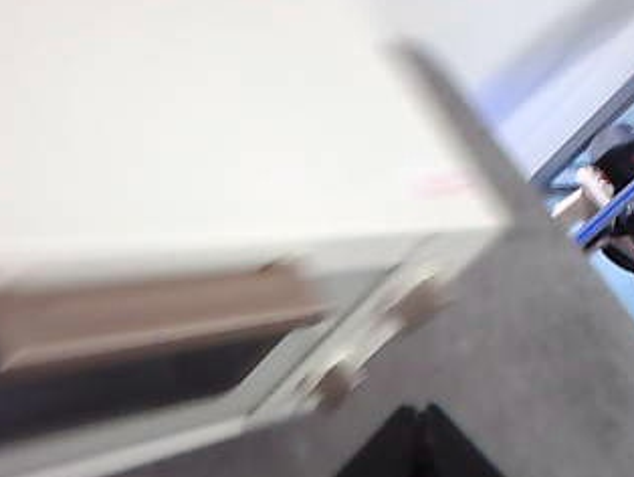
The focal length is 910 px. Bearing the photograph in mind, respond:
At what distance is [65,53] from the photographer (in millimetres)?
337

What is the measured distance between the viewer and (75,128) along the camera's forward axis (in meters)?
0.314

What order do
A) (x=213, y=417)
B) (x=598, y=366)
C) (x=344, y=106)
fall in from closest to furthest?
(x=344, y=106)
(x=213, y=417)
(x=598, y=366)

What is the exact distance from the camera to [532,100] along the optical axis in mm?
1492

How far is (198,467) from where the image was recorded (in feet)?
1.704

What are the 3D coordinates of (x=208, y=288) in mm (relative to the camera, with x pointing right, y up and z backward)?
(-37, -17, -324)

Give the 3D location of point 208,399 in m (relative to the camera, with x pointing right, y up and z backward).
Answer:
(-0.052, -0.078, -0.454)

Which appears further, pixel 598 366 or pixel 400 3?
pixel 400 3

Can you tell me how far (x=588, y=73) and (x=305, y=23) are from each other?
3.881 ft

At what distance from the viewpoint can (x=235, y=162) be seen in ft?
1.157

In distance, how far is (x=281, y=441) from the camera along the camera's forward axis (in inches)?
22.31

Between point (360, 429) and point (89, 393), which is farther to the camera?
point (360, 429)

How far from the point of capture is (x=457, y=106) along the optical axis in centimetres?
106.2

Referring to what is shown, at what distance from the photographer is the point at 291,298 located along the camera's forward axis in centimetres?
34.8

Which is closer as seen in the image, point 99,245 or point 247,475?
point 99,245

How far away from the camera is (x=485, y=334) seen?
0.776 metres

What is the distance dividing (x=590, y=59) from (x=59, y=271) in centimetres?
135.3

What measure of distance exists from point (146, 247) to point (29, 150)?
1.80 inches

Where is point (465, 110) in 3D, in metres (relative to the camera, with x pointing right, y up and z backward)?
(0.174, 0.151, -1.066)

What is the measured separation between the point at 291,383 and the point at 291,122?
157 mm

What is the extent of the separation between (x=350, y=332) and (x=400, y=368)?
221 mm

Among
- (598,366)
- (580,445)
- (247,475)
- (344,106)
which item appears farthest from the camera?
(598,366)

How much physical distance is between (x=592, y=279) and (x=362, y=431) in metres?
0.459
